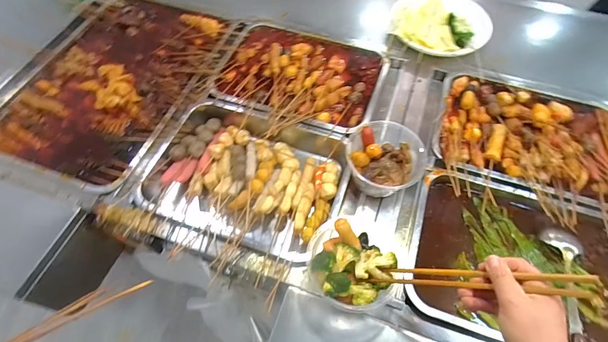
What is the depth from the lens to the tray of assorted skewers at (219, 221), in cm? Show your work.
Edges: (158, 147), (338, 210)
Real span across the view ≈ 40.0 cm
Span in the image = √((338 − 158)² + (210 − 147)²) = 191 px
Focal length ≈ 360 px
Depth = focal length × real span / span in the image = 360 × 40.0 / 191 = 75.4 cm
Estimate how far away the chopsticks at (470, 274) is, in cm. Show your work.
Edges: (370, 278), (600, 280)
Real span across the view ≈ 30.4 cm
Span in the image = √((600 − 370)² + (280 − 278)²) = 230 px
Depth = focal length × real span / span in the image = 360 × 30.4 / 230 = 47.6 cm
